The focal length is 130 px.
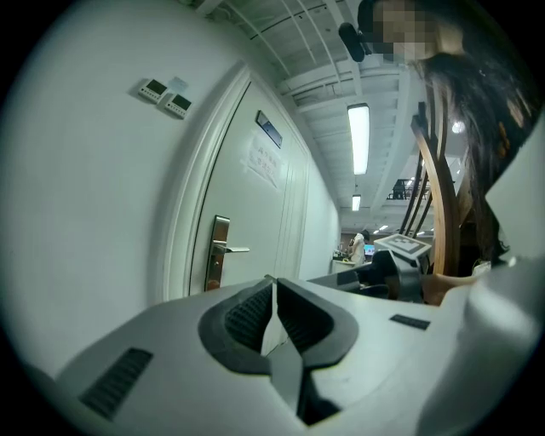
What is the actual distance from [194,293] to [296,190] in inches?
38.85

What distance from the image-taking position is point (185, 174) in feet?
1.130

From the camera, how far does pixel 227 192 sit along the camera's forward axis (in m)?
0.516

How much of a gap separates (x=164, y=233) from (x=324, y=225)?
215.0 cm

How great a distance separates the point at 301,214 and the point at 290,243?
32.1cm

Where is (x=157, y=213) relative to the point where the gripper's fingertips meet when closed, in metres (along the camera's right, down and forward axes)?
(-0.345, -0.065, 0.189)

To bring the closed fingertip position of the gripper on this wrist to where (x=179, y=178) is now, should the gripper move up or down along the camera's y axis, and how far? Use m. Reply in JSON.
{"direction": "up", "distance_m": 0.176}

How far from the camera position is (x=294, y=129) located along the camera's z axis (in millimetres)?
1004

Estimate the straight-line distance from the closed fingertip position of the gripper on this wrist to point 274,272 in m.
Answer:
0.782

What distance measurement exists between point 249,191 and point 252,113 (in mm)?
453

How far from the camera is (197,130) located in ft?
1.231

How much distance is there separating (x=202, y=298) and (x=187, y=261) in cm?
40.8

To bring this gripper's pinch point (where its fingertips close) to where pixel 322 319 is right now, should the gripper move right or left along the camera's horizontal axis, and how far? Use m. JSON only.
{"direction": "right", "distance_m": 0.019}

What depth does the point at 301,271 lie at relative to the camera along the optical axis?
51.58 inches

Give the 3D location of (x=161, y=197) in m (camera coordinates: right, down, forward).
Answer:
(-0.330, -0.060, 0.307)

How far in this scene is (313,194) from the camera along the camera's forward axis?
1.529 m

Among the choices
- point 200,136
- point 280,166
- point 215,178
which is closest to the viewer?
point 200,136

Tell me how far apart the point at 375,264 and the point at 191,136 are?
0.584 m

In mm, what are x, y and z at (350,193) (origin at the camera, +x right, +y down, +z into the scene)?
(2030, -625, 3064)

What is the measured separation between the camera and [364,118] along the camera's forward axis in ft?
2.790

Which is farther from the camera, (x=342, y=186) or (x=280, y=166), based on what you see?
(x=342, y=186)

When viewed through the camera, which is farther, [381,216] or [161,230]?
[381,216]

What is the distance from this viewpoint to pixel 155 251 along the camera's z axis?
11.51 inches

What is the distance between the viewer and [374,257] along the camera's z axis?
0.130 metres

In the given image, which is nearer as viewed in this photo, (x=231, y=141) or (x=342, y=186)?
(x=231, y=141)

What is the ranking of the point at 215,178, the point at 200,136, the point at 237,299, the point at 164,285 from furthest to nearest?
the point at 215,178, the point at 200,136, the point at 164,285, the point at 237,299

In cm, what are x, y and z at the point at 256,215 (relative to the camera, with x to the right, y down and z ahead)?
(-8.7, -0.8, 67.1)
